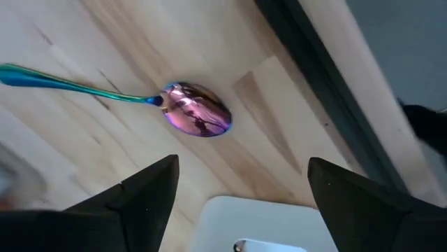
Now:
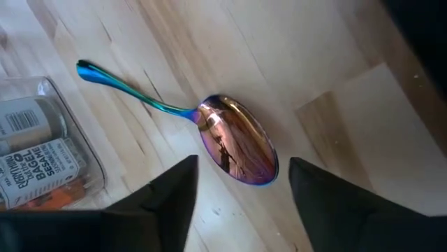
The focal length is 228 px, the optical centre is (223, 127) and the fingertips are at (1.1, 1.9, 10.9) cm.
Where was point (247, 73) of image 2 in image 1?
[196, 63]
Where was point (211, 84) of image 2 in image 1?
[168, 75]
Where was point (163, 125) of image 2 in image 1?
[123, 114]
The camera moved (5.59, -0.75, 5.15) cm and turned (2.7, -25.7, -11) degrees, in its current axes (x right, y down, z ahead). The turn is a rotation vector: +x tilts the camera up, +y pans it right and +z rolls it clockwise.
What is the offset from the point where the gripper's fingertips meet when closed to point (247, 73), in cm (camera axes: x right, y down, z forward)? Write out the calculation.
Match in image 1: (196, 63)
Lens distortion: small
With the camera's turn undone = (196, 63) rotated by (-2.7, 25.7, 11) degrees = (313, 77)
Disparity in x = 313 - 247 = 66 px
Pixels from centre = 313 - 223 = 90 px
Depth = (focal length × move right - pixels from centre × move ahead) / disparity = (228 × 5.59 - 90 × 5.15) / 66 = (1274.52 - 463.5) / 66 = 811.02 / 66 = 12.3 cm
Right of the camera = (x - centre x) × depth / focal length = (247 - 223) × 12.3 / 228 = 1.3 cm
Down from the camera = (y - centre y) × depth / focal length = (73 - 127) × 12.3 / 228 = -2.9 cm
From the fingertips = (right, down, depth) - fingertips = (1.3, -2.9, 12.3) - (1.1, 1.9, 10.9) = (0.2, -4.8, 1.4) cm
Between the fingers? no
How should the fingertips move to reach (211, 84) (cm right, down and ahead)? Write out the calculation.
Match in image 1: (168, 75)
Lens distortion: small
With the camera's turn undone = (168, 75) rotated by (-2.7, 25.7, 11) degrees = (281, 87)
Disparity in x = 281 - 211 = 70 px
Pixels from centre = 281 - 223 = 58 px
Depth = (focal length × move right - pixels from centre × move ahead) / disparity = (228 × 5.59 - 58 × 5.15) / 70 = (1274.52 - 298.7) / 70 = 975.82 / 70 = 13.9 cm
Right of the camera = (x - centre x) × depth / focal length = (211 - 223) × 13.9 / 228 = -0.7 cm
Down from the camera = (y - centre y) × depth / focal length = (84 - 127) × 13.9 / 228 = -2.6 cm
From the fingertips = (right, down, depth) - fingertips = (-0.7, -2.6, 13.9) - (1.1, 1.9, 10.9) = (-1.8, -4.5, 3.0) cm
Between the fingers? no
